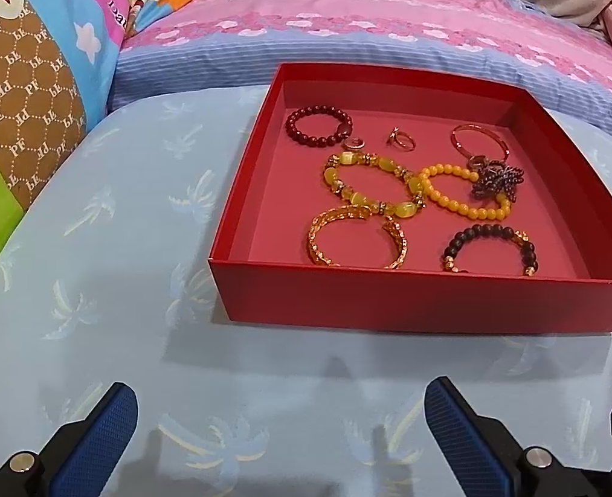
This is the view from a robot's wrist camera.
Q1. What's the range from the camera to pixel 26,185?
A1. Looks like 0.272 metres.

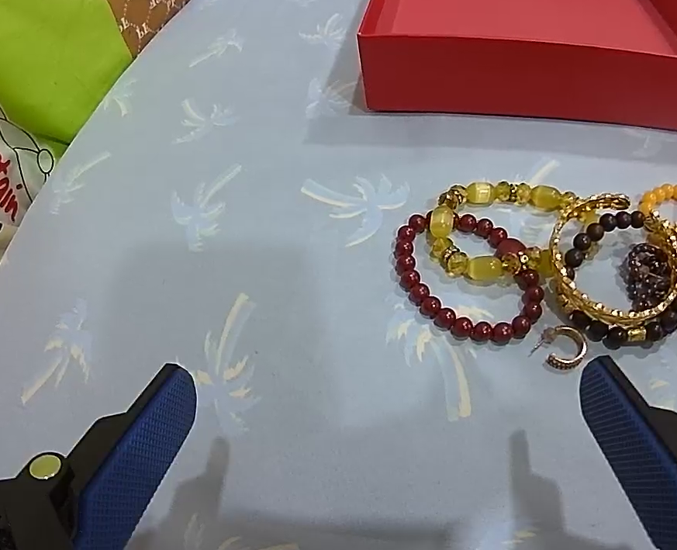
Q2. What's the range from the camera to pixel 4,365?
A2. Looks like 0.199 metres.

